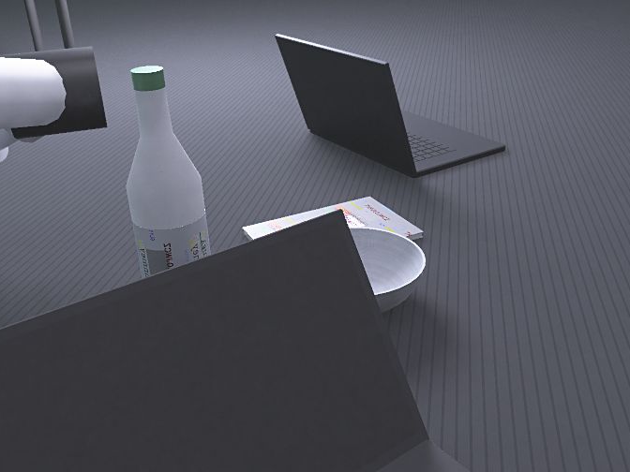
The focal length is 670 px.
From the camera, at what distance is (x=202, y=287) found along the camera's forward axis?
0.518 metres

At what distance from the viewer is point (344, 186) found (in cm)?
114.4

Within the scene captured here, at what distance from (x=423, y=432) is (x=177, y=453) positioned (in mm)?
221

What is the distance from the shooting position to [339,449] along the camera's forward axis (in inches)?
21.52

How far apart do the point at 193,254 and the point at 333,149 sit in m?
0.667

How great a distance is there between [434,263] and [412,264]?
3.19 inches

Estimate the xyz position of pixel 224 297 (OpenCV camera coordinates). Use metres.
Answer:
(-0.071, 0.048, 0.524)

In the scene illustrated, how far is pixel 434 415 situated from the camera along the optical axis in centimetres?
63.4

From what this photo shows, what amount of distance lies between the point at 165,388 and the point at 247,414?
6.7 centimetres

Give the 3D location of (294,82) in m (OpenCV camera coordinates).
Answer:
(-0.040, -0.306, 1.342)

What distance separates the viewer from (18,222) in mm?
1065

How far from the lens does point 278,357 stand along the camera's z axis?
537mm

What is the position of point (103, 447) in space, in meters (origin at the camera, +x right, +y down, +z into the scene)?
(-0.145, 0.145, 0.461)

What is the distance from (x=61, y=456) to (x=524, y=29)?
7.571 feet

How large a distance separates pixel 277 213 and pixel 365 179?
0.194 m

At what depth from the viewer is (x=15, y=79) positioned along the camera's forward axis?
2.533 feet

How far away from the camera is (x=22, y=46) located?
2.444 metres

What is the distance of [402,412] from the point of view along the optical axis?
1.911 ft
